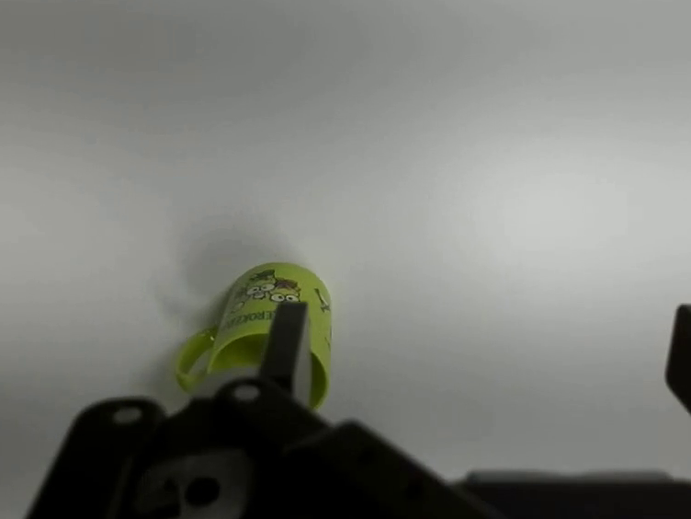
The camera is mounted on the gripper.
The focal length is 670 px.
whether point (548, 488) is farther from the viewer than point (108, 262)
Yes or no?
No.
